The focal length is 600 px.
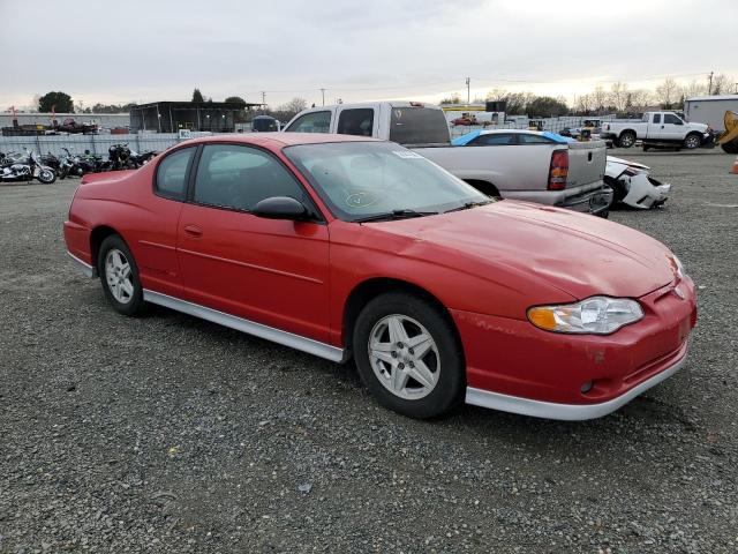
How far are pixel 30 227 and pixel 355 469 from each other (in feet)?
30.3

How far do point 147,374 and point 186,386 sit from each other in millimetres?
361

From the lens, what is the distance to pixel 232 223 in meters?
3.96

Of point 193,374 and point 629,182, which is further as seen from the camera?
point 629,182

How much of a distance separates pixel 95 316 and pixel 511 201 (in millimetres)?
3607

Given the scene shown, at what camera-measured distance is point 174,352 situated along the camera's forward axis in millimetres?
4305

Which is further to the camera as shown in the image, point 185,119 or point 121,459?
point 185,119

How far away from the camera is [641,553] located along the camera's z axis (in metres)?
2.25

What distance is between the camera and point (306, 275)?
11.6 feet

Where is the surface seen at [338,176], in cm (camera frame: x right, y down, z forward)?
(-19, -64, 381)

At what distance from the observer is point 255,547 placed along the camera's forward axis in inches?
91.7

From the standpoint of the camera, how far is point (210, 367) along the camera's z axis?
4.04 meters

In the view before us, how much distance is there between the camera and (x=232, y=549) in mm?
2322

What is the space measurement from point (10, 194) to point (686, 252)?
16.3m

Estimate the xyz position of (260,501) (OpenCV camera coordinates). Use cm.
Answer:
(-48, 98, 261)

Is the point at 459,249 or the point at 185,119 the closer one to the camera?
the point at 459,249

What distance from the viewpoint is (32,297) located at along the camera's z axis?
5.81m

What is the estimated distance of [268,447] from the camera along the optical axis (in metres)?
3.04

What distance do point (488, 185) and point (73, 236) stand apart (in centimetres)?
493

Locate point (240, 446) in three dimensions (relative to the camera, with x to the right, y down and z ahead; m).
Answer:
(-0.66, 0.86, 3.05)

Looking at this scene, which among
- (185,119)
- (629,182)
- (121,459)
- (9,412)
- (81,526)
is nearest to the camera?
(81,526)

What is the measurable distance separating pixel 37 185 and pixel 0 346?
17.0m

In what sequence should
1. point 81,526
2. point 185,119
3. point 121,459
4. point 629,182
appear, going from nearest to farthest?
point 81,526, point 121,459, point 629,182, point 185,119
